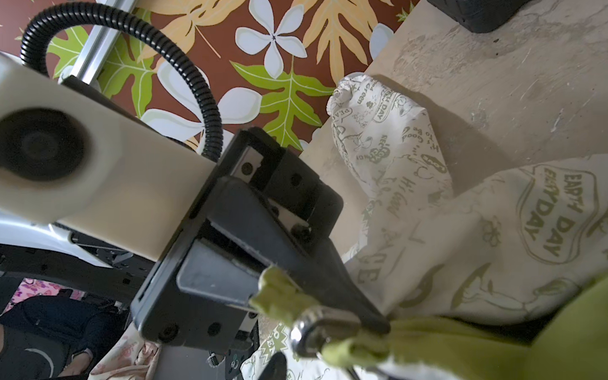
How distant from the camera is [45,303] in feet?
4.483

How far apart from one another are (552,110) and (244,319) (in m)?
0.335

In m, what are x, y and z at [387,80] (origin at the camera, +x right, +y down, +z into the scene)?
(0.163, -0.194, 0.537)

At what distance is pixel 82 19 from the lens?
14.2cm

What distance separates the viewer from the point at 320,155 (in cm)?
61.3

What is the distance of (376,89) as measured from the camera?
1.617ft

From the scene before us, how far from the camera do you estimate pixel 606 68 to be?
0.793ft

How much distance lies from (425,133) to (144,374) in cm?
83.1

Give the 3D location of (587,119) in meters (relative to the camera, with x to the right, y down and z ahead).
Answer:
(0.261, -0.061, 0.234)

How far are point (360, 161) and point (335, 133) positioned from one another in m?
0.104

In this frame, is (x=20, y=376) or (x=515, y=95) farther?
(x=20, y=376)

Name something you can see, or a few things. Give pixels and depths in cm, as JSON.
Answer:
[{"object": "metal zipper slider", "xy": [317, 331], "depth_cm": 7.3}]

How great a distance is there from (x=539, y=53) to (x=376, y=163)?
0.735 ft

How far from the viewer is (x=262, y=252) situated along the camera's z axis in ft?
0.344

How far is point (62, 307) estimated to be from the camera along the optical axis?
1378mm

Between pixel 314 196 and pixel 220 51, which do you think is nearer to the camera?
pixel 314 196

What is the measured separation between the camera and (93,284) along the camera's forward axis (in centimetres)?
39.8

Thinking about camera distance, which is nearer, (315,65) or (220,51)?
(220,51)
